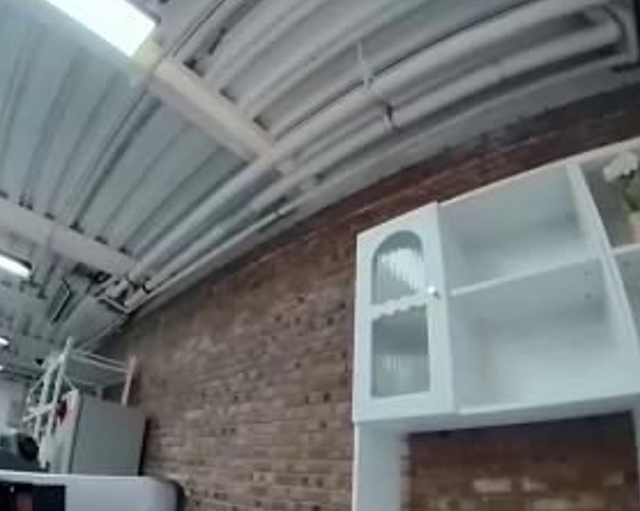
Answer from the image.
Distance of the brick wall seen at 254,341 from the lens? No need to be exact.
1.9 metres.
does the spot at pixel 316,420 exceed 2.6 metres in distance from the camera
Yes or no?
No.
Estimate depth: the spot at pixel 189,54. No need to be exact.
1.8 metres.
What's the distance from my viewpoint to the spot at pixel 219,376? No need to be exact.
2.0 metres.
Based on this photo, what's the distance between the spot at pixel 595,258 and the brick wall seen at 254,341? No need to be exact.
1.7 metres.
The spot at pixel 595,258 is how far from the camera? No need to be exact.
0.7 metres.
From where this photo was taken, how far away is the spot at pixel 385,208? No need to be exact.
1.8 metres.
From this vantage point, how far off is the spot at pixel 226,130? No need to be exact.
1.9 metres.
